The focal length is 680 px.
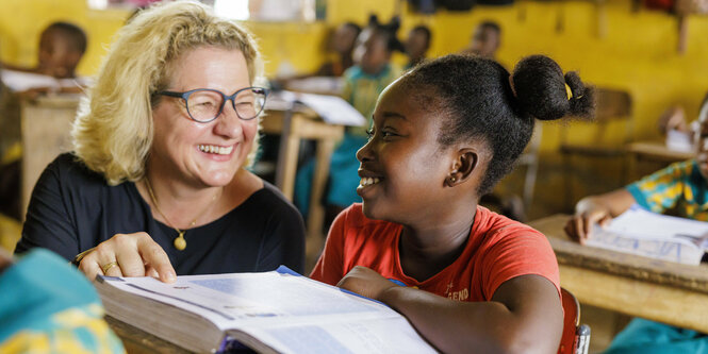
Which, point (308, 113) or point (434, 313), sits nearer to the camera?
point (434, 313)

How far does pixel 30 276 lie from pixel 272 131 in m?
3.54

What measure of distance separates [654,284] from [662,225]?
1.07 feet

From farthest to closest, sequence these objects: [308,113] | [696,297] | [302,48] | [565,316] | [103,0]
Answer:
[302,48] > [103,0] > [308,113] > [696,297] > [565,316]

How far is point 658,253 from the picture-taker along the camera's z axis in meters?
1.55

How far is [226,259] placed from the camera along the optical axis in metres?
1.48

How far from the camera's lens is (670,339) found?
5.51ft

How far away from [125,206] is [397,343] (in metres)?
0.91

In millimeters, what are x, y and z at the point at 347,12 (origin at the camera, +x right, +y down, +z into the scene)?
(-62, -1609, 6641)

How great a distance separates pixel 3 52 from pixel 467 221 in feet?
14.9

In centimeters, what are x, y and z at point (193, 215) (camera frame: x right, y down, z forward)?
(-36, 9, 153)

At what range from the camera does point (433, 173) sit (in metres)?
1.12

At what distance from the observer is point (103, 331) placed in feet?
1.52

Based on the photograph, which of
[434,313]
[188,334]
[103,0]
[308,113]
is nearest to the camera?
[188,334]

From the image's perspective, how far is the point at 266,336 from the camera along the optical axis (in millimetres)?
653

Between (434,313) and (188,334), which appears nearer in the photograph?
(188,334)

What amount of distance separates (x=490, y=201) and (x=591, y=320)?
971 mm

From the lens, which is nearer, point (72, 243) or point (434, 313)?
point (434, 313)

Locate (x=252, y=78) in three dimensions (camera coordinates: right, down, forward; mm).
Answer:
(-232, -227, 1563)

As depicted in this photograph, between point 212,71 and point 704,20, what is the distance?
5198 mm

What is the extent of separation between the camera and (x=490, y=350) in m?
0.81

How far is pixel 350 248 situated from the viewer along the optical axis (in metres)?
1.24

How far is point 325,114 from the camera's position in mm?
3648
